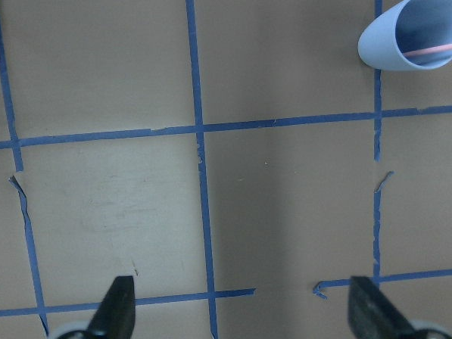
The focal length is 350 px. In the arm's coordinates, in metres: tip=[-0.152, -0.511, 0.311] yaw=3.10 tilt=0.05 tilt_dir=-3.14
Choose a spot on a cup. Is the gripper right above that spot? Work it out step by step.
Cup: pixel (417, 24)
Going straight down, the gripper lands at: (211, 175)
Offset right in the image ≈ 0.246 m
Offset up in the image ≈ 0.180 m
Image right, in the arm's axes = (cos(yaw), sin(yaw)) = (cos(3.10), sin(3.10)) = (-0.999, 0.042)
Image up, in the arm's axes = (-sin(yaw), cos(yaw)) = (-0.042, -0.999)
Move = offset right · image right + offset up · image up = 0.246 · (-0.999, 0.042) + 0.180 · (-0.042, -0.999) = (-0.253, -0.169) m
Target = tip + move = (-0.152, -0.511) + (-0.253, -0.169) = (-0.405, -0.680) m
Distance to move = √((-0.253)² + (-0.169)²) = 0.304 m
Lined up (within 0.02 m)? 0.304 ≥ 0.02, so no
